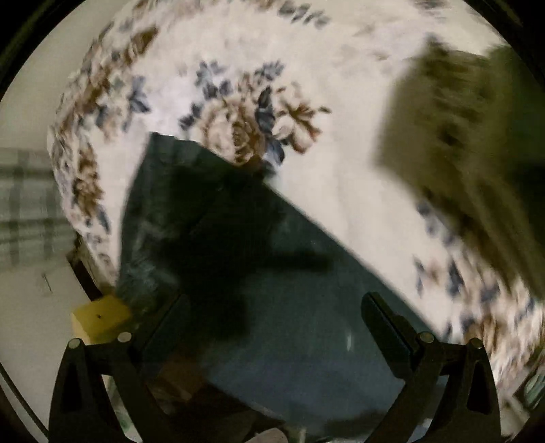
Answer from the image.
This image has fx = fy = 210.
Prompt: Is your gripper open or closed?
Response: My gripper is open.

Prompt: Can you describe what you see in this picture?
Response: My two black gripper fingers are at the bottom of the view, over a dark blue-grey piece of fabric lying on a pale sheet with a brown and blue floral pattern.

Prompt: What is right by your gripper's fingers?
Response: Dark blue-grey fabric

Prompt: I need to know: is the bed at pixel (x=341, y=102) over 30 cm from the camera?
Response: No

